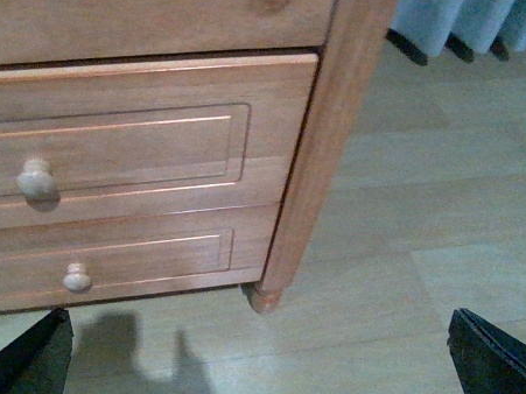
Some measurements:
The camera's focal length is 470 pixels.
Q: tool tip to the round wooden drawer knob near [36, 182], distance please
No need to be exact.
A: 10 in
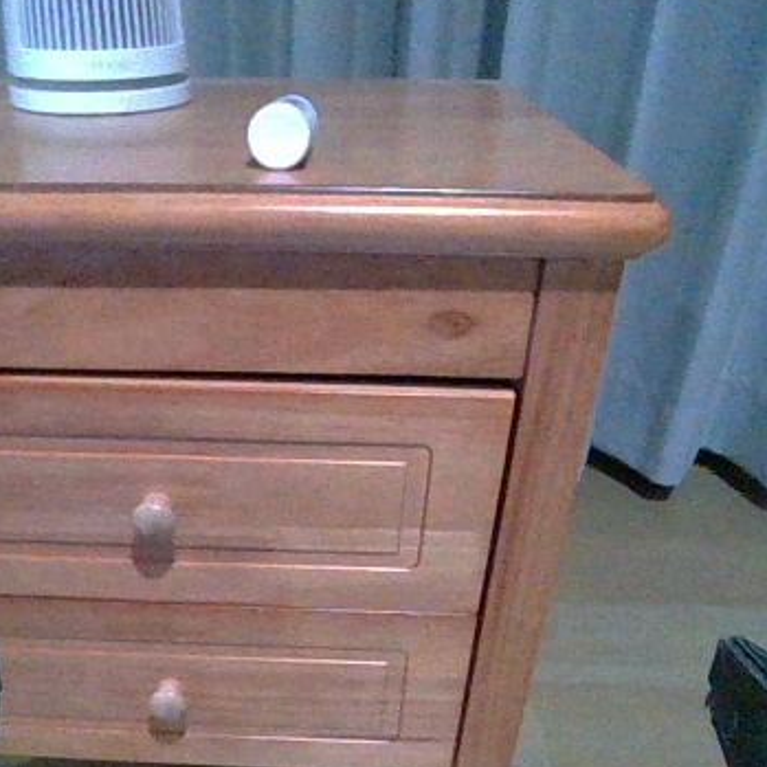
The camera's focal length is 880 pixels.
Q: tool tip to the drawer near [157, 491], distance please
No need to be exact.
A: 15 in
